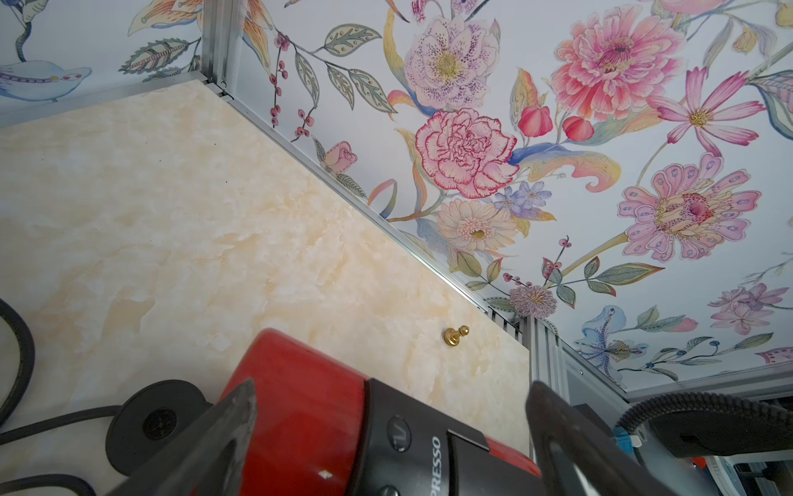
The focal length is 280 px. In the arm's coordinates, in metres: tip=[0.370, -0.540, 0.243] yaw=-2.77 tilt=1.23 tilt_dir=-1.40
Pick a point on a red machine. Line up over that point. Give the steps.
Red machine: at (343, 436)
Spot straight below the gripper: (353, 417)
Error right in the image ≈ -0.004 m
Error up in the image ≈ -0.007 m
Image right, in the arm's axes = (cos(yaw), sin(yaw)) = (cos(-2.77), sin(-2.77)) = (-0.932, -0.363)
Image up, in the arm's axes = (-sin(yaw), cos(yaw)) = (0.363, -0.932)
Move = error right × image right + error up × image up = -0.004 × (-0.932, -0.363) + (-0.007) × (0.363, -0.932) = (0.001, 0.008) m
Target = tip + move = (0.370, -0.540) + (0.001, 0.008) = (0.371, -0.532) m
Length of the move = √(0.001² + 0.008²) = 0.008 m
Already lined up (within 0.02 m)? 0.008 < 0.02, so yes
